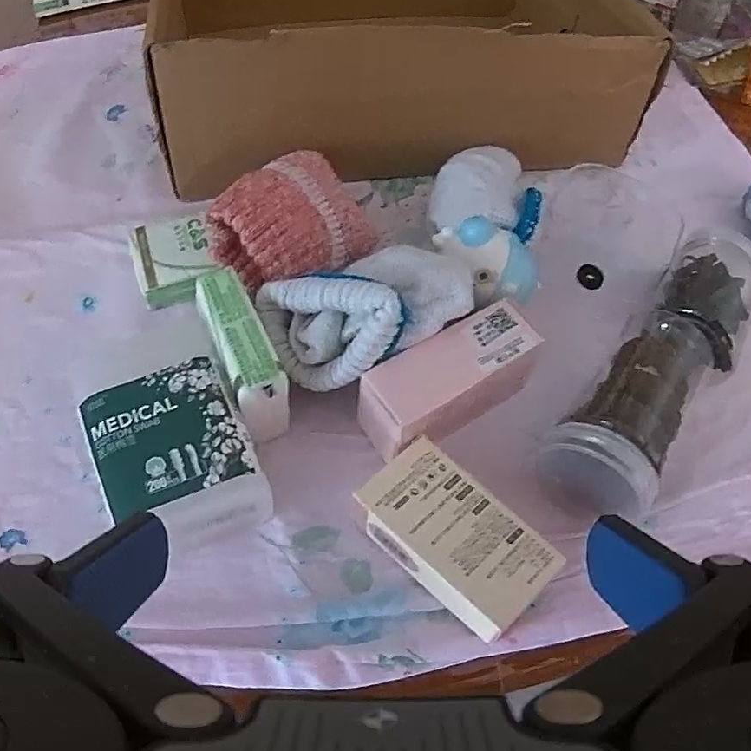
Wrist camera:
Going straight to the medical swab pack from the pink knitted roll, does the wrist move toward the image's right or left side?
Options: left | right
left
Suppose the right arm holds the open cardboard box located at [386, 70] and the left arm holds the beige carton located at [460, 547], each across its width. Which arm has its fingers closer together, left arm or right arm?
Options: right arm | left arm
left arm
In a 1x2 grid whose cells are indexed by increasing x, which cell contains the medical swab pack, column 1 or column 0?
Options: column 1 | column 0
column 0
